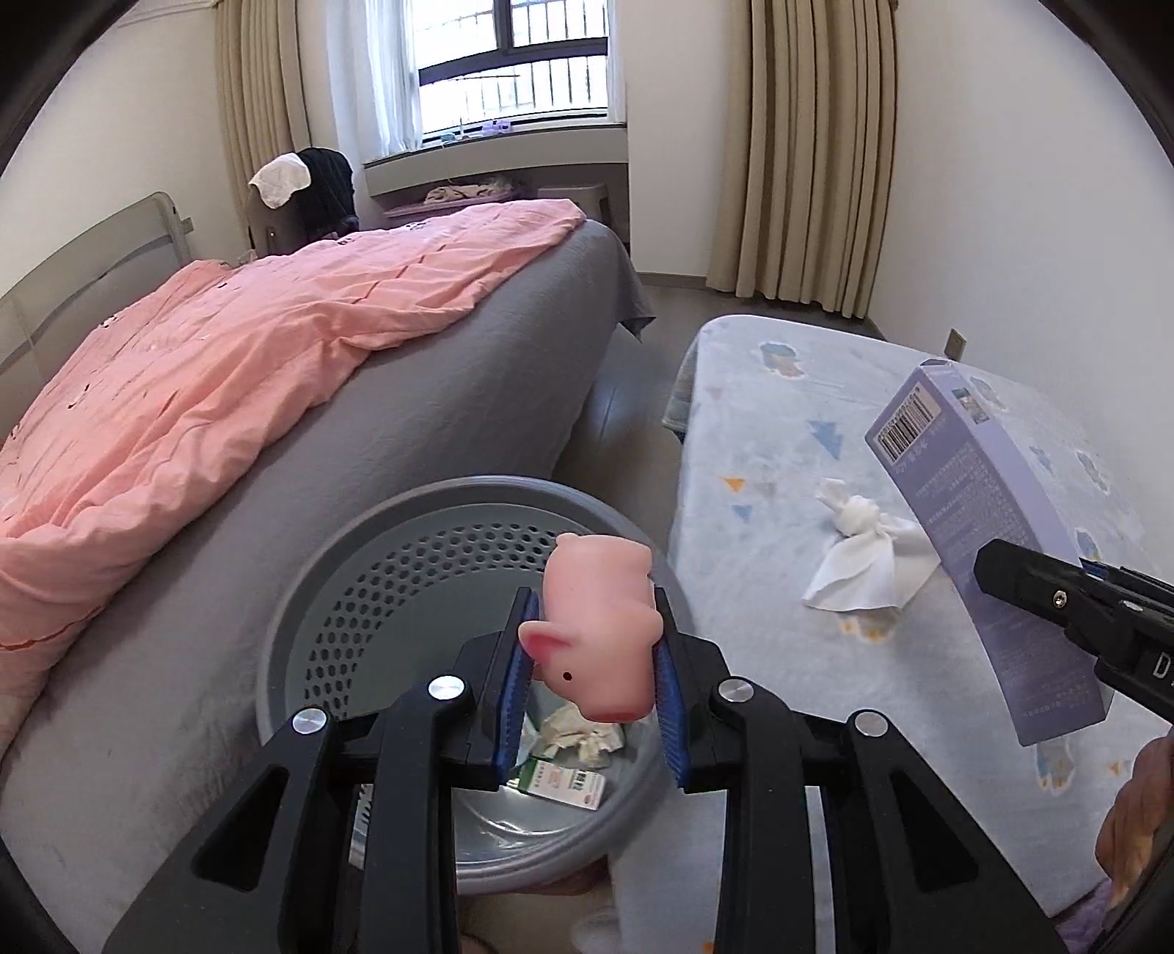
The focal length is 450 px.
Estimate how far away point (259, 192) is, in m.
1.035
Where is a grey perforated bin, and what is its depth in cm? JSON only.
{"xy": [425, 574], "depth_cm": 34.7}
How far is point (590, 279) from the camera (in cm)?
80.1
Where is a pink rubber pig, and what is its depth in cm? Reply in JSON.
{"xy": [593, 643], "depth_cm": 9.2}
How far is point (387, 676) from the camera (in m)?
0.335
